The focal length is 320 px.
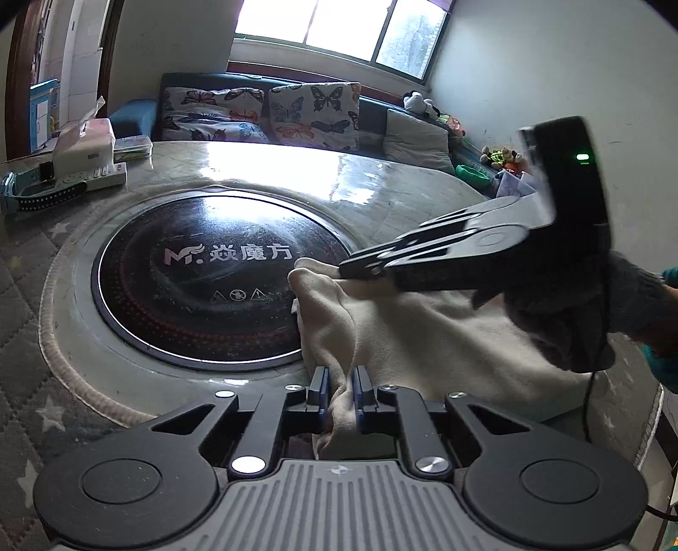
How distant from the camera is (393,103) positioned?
7.853ft

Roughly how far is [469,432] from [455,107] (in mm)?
3251

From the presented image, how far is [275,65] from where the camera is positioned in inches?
79.90

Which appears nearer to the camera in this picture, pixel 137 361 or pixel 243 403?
pixel 243 403

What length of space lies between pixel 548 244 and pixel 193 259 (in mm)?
252

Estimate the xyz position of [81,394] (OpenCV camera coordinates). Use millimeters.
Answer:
(-143, 54, 122)

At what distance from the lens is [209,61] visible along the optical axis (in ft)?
4.664

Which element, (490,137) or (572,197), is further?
(490,137)

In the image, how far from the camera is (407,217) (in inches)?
16.55

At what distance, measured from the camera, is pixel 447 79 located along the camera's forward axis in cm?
247.9

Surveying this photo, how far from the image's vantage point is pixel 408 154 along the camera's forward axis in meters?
2.088

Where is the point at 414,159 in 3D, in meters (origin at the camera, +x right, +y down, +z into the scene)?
(0.533, -1.002, 2.085)

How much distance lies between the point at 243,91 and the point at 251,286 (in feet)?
5.992

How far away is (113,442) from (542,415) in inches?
9.96

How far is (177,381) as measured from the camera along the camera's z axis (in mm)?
156

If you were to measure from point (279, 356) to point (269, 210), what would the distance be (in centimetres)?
19.9

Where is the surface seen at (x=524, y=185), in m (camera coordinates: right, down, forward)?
(1.258, -0.771, 1.788)

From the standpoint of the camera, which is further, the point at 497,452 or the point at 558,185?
the point at 558,185

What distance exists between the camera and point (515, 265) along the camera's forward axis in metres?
0.144

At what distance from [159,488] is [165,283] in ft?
0.638

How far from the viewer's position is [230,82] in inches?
58.56

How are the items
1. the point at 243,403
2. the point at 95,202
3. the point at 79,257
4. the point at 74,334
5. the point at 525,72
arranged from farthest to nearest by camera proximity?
1. the point at 525,72
2. the point at 95,202
3. the point at 79,257
4. the point at 74,334
5. the point at 243,403

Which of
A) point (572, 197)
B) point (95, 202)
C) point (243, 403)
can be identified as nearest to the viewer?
point (243, 403)
